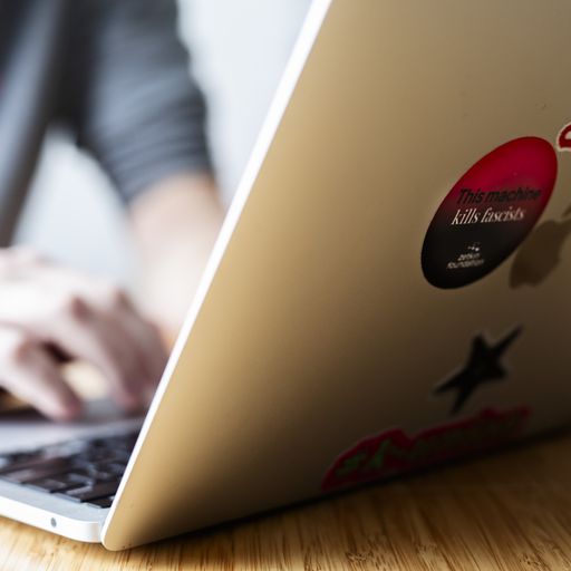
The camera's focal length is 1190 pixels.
* **the green and red sticker at 424,447 observed depth:** 392 mm
* **viewer distance to the black star sticker at 478,368:** 379 mm
* **Euclidean the oval sticker at 489,212–pixel 328,321:** 54 mm
* **larger camera distance pixel 449,352 or pixel 239,354:** pixel 449,352
* **distance from camera to pixel 328,321:** 327 mm
* **d(the black star sticker at 478,368, the green and red sticker at 424,447):** 34 mm
* **depth to the oval sticker at 489,212:** 330 mm
